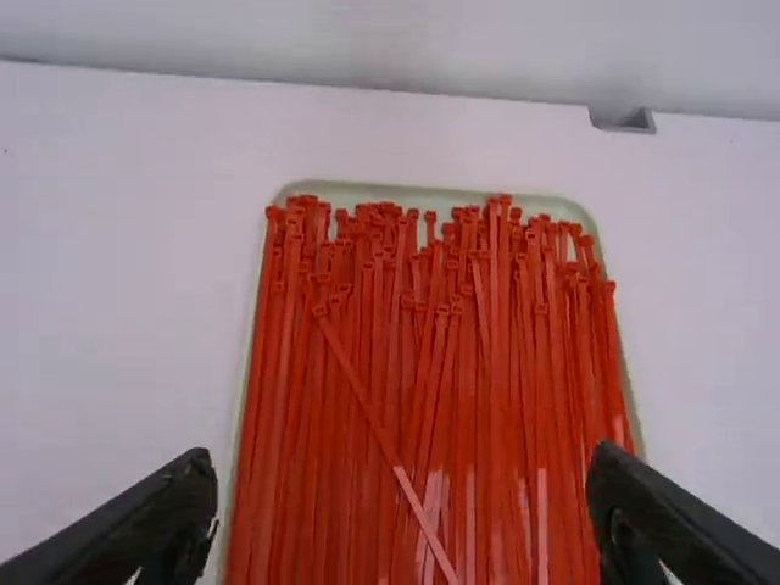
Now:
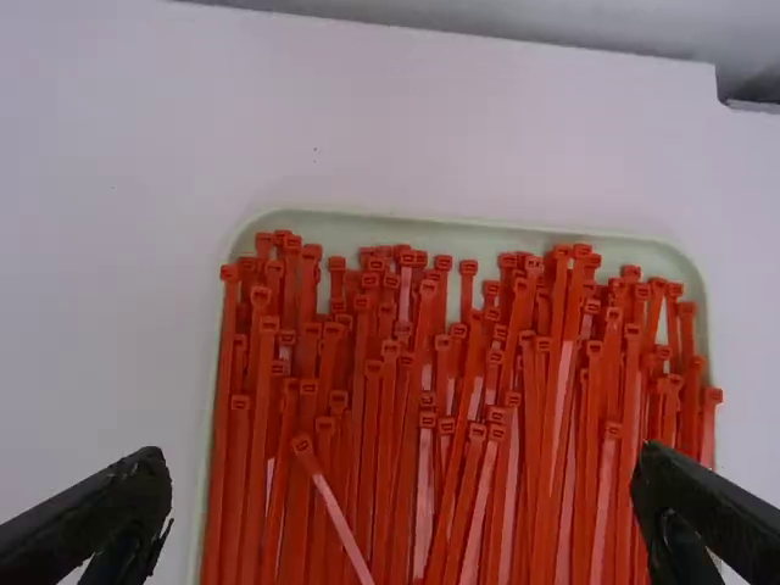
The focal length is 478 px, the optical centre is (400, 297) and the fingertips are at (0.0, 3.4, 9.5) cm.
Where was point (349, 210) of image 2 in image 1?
[349, 180]
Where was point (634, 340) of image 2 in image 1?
[550, 256]
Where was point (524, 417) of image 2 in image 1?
[476, 300]
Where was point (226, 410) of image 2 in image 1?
[266, 292]
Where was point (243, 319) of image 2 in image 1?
[279, 241]
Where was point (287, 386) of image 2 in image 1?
[309, 277]
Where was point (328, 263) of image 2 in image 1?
[335, 214]
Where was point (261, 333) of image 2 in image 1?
[292, 243]
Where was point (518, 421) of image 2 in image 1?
[472, 304]
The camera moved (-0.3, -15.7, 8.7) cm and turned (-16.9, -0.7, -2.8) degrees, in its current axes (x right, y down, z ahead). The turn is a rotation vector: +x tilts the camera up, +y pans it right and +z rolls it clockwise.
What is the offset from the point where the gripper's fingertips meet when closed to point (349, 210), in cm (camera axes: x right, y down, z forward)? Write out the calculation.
Match in image 1: (349, 180)
Lens distortion: small
Corrected for the turn = (349, 180) rotated by (16.9, 0.7, 2.8) degrees = (359, 11)
Shift in y = 11 - 210 = -199 px
Pixels from centre = 11 - 297 = -286 px
Depth = (focal length × move down - pixels from centre × move ahead) / shift = (478 × (-15.7) - (-286) × 8.7) / (-199) = (-7504.6 - (-2488.2)) / (-199) = -5016.4 / (-199) = 25.2 cm
Right of the camera = (x - centre x) × depth / focal length = (349 - 400) × 25.2 / 478 = -2.7 cm
Down from the camera = (y - centre y) × depth / focal length = (210 - 297) × 25.2 / 478 = -4.6 cm
From the fingertips = (right, down, depth) - fingertips = (-2.7, -4.6, 25.2) - (0.0, 3.4, 9.5) = (-2.7, -8.0, 15.7) cm
Between the fingers? no
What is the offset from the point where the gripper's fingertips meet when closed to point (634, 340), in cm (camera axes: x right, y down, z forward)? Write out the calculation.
Match in image 1: (550, 256)
Lens distortion: small
Corrected for the turn = (550, 256) rotated by (16.9, 0.7, 2.8) degrees = (573, 114)
Shift in y = 114 - 340 = -226 px
Pixels from centre = 114 - 297 = -183 px
Depth = (focal length × move down - pixels from centre × move ahead) / shift = (478 × (-15.7) - (-183) × 8.7) / (-226) = (-7504.6 - (-1592.1)) / (-226) = -5912.5 / (-226) = 26.2 cm
Right of the camera = (x - centre x) × depth / focal length = (634 - 400) × 26.2 / 478 = 12.8 cm
Down from the camera = (y - centre y) × depth / focal length = (340 - 297) × 26.2 / 478 = 2.4 cm
From the fingertips = (right, down, depth) - fingertips = (12.8, 2.4, 26.2) - (0.0, 3.4, 9.5) = (12.8, -1.0, 16.7) cm
Between the fingers? no
